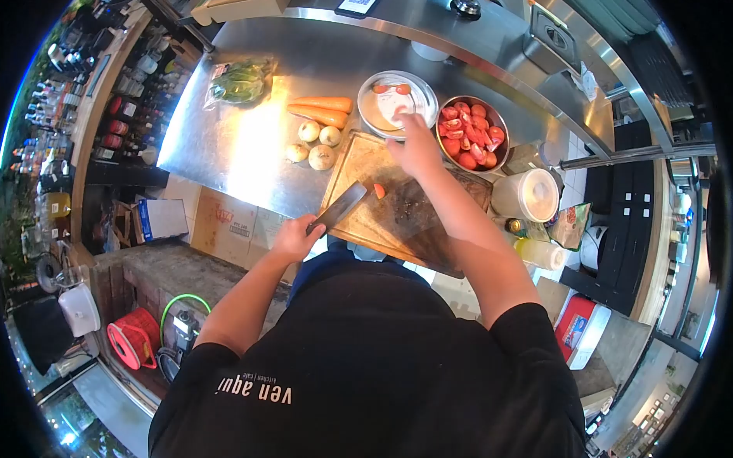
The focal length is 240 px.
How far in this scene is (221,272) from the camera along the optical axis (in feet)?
4.06

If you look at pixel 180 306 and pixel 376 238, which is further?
pixel 180 306

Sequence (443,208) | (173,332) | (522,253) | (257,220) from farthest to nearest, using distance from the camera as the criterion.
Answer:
(257,220) > (173,332) > (522,253) > (443,208)

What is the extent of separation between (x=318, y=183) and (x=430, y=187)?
1.104 ft

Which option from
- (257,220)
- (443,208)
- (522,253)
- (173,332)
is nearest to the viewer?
(443,208)

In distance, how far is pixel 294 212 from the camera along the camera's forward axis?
26.43 inches

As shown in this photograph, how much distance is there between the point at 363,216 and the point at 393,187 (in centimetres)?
11.5

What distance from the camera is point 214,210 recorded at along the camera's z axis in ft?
4.57

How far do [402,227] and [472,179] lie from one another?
25.0cm

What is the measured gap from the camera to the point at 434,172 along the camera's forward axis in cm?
43.7

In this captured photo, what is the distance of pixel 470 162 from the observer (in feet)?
1.91

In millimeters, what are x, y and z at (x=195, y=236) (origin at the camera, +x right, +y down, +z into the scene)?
(-1212, 56, 1389)

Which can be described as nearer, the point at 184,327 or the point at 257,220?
the point at 184,327

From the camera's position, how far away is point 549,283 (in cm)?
160.1

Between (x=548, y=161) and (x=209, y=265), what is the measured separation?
170.3 centimetres

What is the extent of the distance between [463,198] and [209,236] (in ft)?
5.23

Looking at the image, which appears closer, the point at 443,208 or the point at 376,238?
the point at 443,208

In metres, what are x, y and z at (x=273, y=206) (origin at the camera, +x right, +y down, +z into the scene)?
(-0.277, -0.066, 0.672)

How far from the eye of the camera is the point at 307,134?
609 mm

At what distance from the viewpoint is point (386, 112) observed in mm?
628

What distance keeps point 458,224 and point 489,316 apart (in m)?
0.17

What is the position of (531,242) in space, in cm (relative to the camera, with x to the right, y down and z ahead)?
(49.1, 4.2, 59.0)

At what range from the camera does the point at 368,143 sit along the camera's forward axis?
0.63m
